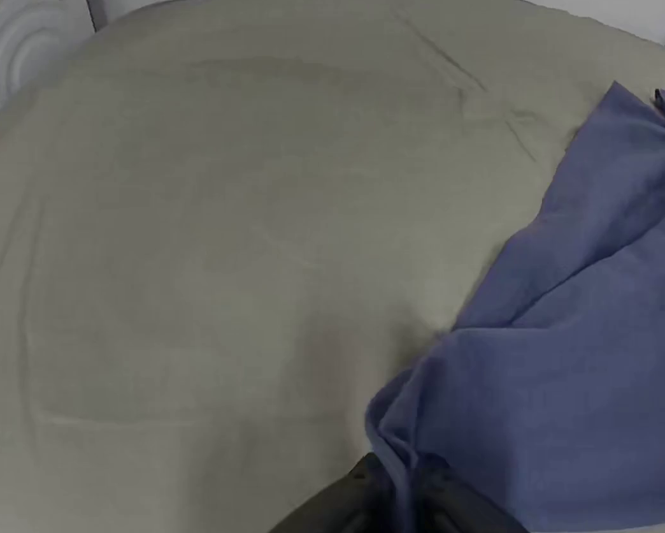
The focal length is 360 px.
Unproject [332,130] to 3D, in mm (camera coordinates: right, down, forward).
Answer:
(-3, -90, 231)

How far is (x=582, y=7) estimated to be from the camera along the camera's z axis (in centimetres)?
69.8

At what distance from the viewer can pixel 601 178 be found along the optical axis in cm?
19.0

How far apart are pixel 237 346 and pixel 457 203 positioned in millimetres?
130

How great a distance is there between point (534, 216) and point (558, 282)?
0.04 meters

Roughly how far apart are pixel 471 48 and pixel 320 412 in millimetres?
407

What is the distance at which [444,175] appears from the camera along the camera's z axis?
197 mm

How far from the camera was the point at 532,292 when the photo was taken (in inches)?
5.78

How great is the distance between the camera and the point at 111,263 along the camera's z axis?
180 millimetres

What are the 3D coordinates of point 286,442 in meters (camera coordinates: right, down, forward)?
(-0.019, 0.063, 0.121)

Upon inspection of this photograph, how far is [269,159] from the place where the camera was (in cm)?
21.7

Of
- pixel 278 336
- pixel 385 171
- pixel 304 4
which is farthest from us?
pixel 304 4

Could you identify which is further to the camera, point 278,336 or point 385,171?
point 385,171

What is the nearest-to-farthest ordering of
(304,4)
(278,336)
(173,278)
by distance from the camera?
(278,336) → (173,278) → (304,4)

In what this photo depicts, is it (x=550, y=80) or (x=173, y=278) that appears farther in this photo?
(x=550, y=80)

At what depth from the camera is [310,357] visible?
14.0 centimetres

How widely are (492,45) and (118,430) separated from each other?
494 mm

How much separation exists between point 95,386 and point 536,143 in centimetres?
29.5

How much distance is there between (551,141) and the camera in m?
0.22

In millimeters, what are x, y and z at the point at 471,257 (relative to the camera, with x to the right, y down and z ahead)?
(64, -5, 160)

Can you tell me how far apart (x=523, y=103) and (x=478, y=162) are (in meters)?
0.11

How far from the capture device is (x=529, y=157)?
206 millimetres

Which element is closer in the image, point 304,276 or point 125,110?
point 304,276
